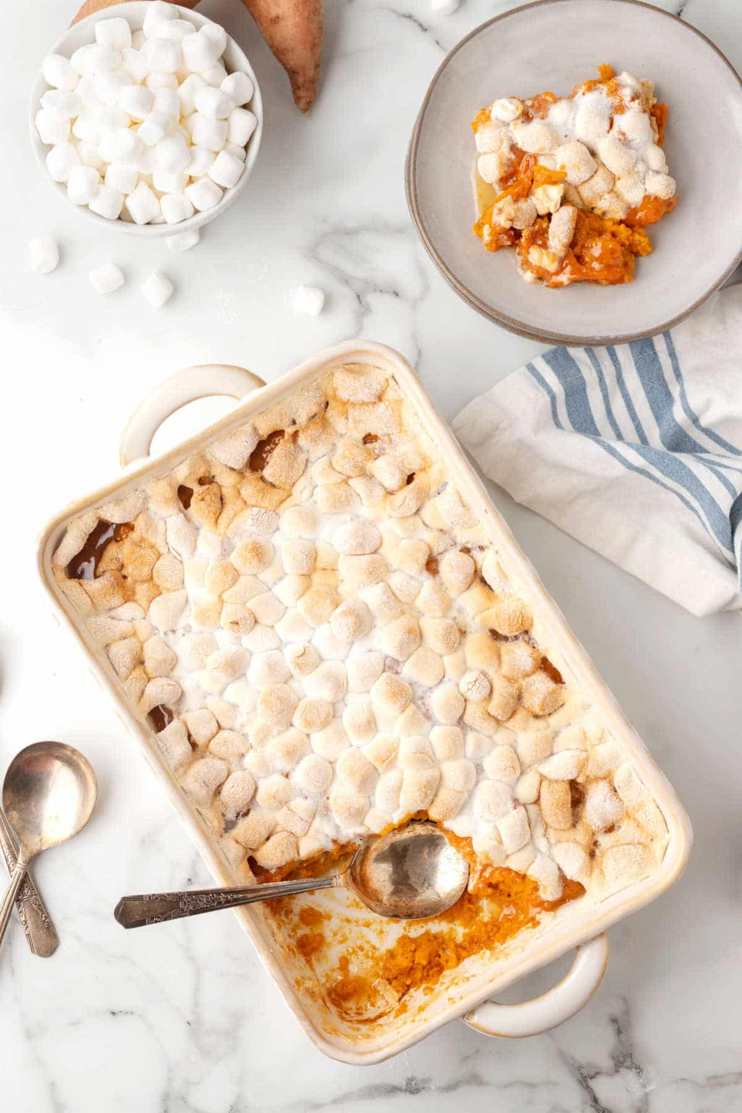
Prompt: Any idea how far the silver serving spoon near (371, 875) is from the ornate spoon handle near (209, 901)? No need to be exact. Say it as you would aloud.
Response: Ninety-seven millimetres

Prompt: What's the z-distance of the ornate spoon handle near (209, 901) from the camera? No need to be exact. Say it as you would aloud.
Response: Seven hundred eighty-three millimetres

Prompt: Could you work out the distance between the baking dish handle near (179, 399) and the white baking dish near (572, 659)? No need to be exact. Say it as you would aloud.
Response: Two hundred seventy-four millimetres

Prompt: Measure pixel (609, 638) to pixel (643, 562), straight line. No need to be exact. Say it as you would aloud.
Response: Fifty-four millimetres

